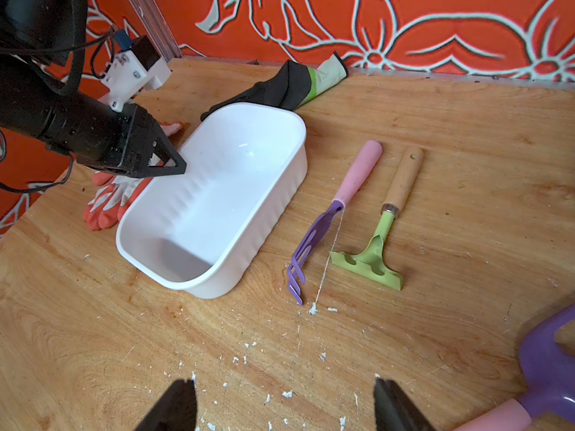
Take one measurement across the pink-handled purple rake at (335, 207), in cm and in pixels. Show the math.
Real size ≈ 20.6 cm
Opposite edges: (290, 292), (371, 140)
Apparent size = √((371 − 290)² + (292 − 140)²) = 172 px
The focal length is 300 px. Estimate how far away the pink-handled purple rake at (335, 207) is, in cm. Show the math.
Distance from the camera = focal length × real size / apparent size = 300 × 20.6 / 172 = 35.9 cm
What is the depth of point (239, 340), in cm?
31.6
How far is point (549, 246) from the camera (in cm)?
28.5
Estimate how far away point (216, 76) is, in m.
0.617
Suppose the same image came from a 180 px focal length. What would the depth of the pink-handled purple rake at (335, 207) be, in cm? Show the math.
Distance from the camera = focal length × real size / apparent size = 180 × 20.6 / 172 = 21.6 cm
